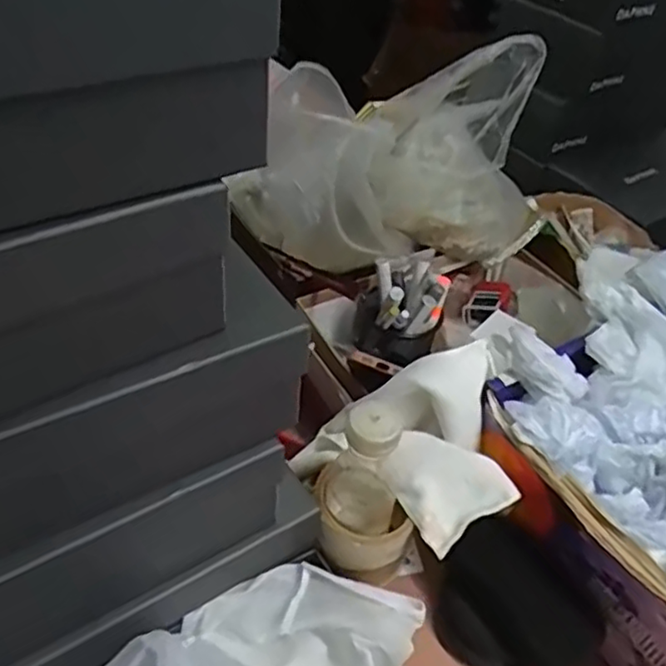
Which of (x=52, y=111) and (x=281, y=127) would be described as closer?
(x=52, y=111)

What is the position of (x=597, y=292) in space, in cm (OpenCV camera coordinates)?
(24.9, -3.8, 61.8)

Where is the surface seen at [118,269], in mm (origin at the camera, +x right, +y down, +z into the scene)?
(-99, -30, 305)

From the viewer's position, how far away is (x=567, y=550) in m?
0.523

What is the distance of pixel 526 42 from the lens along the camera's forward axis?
666 mm

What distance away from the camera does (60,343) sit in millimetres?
306

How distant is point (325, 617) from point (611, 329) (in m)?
0.343

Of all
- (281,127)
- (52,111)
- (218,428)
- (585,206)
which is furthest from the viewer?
(585,206)

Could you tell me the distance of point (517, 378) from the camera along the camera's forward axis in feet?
1.852

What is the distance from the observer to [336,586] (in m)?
0.515

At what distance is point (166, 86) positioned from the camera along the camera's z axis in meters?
0.263

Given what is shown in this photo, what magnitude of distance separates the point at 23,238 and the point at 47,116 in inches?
2.22

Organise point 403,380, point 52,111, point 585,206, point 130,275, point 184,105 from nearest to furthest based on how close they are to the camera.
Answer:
point 52,111 → point 184,105 → point 130,275 → point 403,380 → point 585,206

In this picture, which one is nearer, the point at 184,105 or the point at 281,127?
the point at 184,105

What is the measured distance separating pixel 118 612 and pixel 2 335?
25.3 centimetres

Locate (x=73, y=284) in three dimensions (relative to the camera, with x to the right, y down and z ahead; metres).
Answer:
(-0.115, -0.022, 0.290)

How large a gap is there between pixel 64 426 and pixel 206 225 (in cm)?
12.3

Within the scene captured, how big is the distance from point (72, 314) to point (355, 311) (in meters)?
0.463

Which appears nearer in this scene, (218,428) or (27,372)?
(27,372)

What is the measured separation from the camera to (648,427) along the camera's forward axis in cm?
54.7

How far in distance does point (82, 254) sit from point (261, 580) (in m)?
0.325

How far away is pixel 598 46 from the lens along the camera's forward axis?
905 mm

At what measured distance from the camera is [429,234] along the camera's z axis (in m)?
0.774
